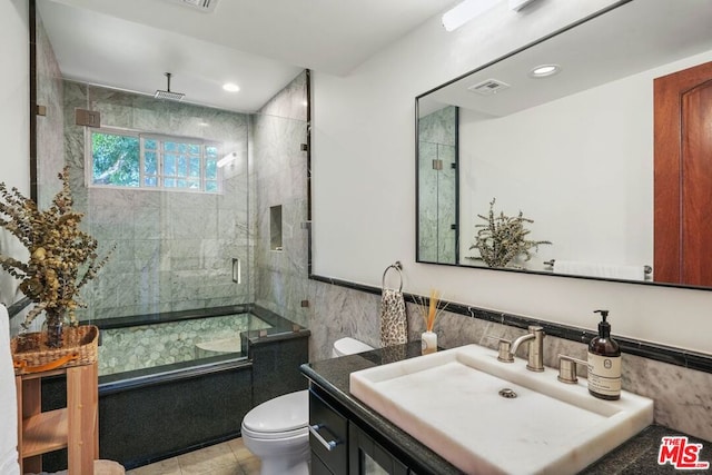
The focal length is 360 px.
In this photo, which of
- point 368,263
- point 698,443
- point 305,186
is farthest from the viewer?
point 305,186

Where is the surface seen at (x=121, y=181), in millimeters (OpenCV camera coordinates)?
(-1840, -437, 2820)

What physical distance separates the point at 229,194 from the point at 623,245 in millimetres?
2885

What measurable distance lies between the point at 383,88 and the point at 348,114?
1.27 feet

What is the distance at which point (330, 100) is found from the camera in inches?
104

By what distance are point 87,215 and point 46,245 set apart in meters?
1.36

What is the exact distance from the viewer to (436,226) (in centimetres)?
175

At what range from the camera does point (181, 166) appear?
3033 mm

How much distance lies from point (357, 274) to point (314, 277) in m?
0.57

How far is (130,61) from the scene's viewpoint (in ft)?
9.25

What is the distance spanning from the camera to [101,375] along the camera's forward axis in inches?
88.7

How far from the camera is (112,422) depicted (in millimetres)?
2092

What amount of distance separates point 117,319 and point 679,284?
3.32 metres

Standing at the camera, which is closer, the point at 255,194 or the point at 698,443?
the point at 698,443

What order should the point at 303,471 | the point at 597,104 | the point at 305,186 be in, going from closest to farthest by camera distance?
the point at 597,104 → the point at 303,471 → the point at 305,186

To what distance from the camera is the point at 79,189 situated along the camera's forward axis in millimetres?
2713

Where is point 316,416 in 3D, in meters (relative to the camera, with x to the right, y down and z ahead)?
(-0.15, 0.67, 1.35)

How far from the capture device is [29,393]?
159cm

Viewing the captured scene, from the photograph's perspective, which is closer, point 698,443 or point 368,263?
point 698,443

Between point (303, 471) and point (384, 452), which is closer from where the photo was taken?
point (384, 452)

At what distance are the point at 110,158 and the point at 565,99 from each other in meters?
3.00

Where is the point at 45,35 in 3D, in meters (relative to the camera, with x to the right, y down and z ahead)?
(-2.02, -1.32, 2.34)

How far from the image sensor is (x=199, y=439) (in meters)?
2.33
